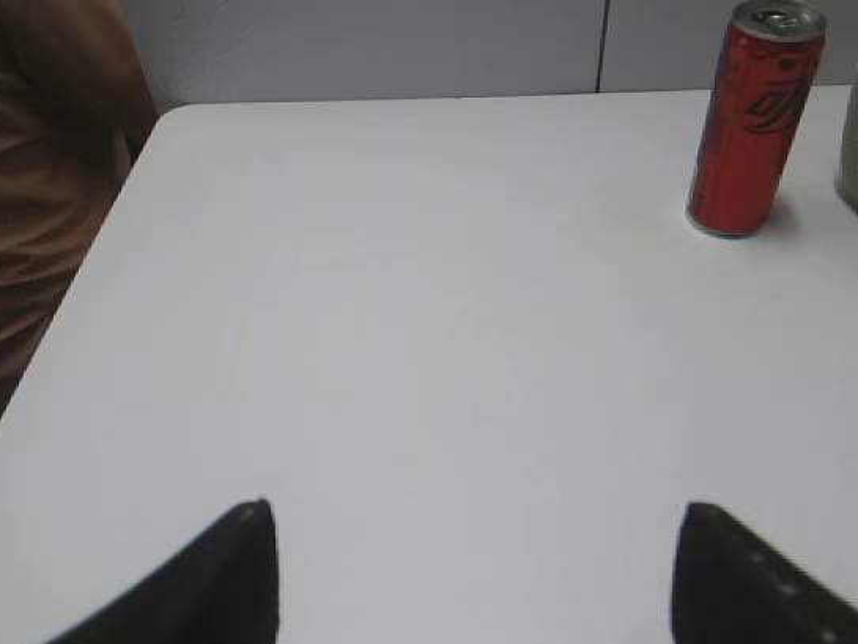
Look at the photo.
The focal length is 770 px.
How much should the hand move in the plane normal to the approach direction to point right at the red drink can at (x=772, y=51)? 17.1 cm right, then 7.9 cm up
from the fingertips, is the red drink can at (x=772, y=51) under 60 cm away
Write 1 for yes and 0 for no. 1
